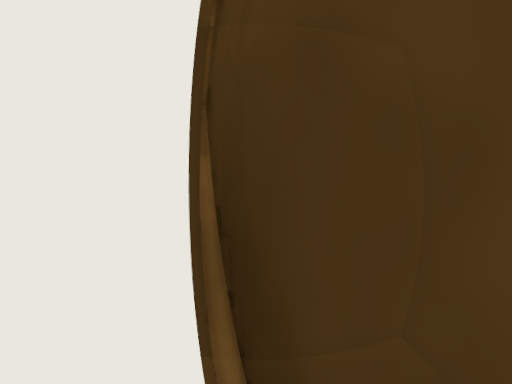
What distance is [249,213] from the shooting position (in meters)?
0.432

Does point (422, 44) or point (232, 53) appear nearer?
point (422, 44)

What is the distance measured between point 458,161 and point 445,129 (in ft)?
0.052

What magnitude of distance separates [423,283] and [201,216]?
4.193 ft

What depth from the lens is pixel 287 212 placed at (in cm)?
24.6

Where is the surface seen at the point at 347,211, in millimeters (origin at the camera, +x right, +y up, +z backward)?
(65, -14, -141)

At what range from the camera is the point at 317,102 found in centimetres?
17.4

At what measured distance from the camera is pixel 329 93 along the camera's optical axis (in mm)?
155

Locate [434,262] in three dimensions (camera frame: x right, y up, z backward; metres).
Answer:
(0.084, -0.033, -0.072)

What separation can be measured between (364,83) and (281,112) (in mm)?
150

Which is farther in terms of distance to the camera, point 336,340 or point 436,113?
point 336,340

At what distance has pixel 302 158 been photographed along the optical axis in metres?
0.208

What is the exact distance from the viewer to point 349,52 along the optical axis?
123 mm

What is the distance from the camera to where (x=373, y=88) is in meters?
0.108

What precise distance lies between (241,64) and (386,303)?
60.1cm

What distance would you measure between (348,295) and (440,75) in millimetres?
149

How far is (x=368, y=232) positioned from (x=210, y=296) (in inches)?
33.98

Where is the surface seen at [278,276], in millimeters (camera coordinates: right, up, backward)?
(30, -114, -273)

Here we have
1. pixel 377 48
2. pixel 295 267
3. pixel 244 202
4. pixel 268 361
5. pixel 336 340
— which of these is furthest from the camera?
pixel 244 202

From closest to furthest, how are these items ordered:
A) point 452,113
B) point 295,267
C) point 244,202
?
point 452,113
point 295,267
point 244,202

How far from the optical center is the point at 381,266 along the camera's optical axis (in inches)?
4.19

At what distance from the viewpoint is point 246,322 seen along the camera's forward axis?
488 millimetres

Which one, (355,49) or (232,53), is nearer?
(355,49)
